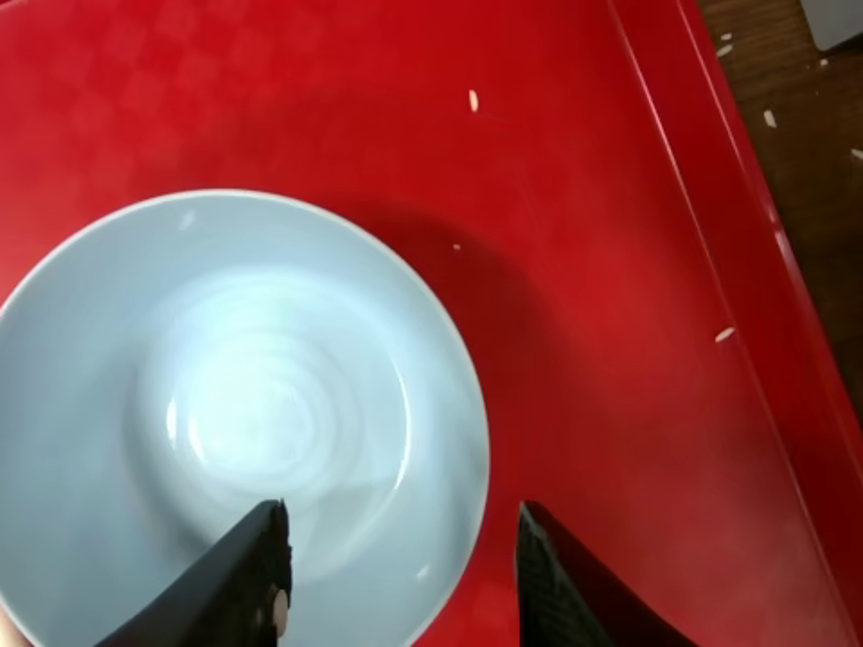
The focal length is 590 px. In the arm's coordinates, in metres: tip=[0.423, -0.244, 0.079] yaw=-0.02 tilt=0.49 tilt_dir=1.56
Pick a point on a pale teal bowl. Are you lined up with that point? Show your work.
Pale teal bowl: at (218, 423)
Going straight down, the gripper lands at: (403, 452)
Gap right in the image ≈ -0.054 m
Gap up in the image ≈ 0.008 m
Image right, in the arm's axes = (cos(yaw), sin(yaw)) = (cos(-0.02), sin(-0.02)) = (1.000, -0.020)
Image up, in the arm's axes = (-sin(yaw), cos(yaw)) = (0.020, 1.000)
Move = gap right × image right + gap up × image up = -0.054 × (1.000, -0.020) + 0.008 × (0.020, 1.000) = (-0.054, 0.009) m
Target = tip + move = (0.423, -0.244) + (-0.054, 0.009) = (0.369, -0.235) m
Length of the move = √((-0.054)² + 0.009²) = 0.055 m
Lined up (within 0.02 m)? 0.055 ≥ 0.02, so no
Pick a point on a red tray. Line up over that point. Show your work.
Red tray: at (603, 252)
Going straight down, the gripper lands at: (403, 452)
Gap right in the image ≈ 0.060 m
Gap up in the image ≈ 0.059 m
Image right, in the arm's axes = (cos(yaw), sin(yaw)) = (cos(-0.02), sin(-0.02)) = (1.000, -0.020)
Image up, in the arm's axes = (-sin(yaw), cos(yaw)) = (0.020, 1.000)
Move = gap right × image right + gap up × image up = 0.060 × (1.000, -0.020) + 0.059 × (0.020, 1.000) = (0.061, 0.058) m
Target = tip + move = (0.423, -0.244) + (0.061, 0.058) = (0.484, -0.186) m
Length of the move = √(0.061² + 0.058²) = 0.084 m
Lined up before moving (within 0.02 m)? 0.084 ≥ 0.02, so no
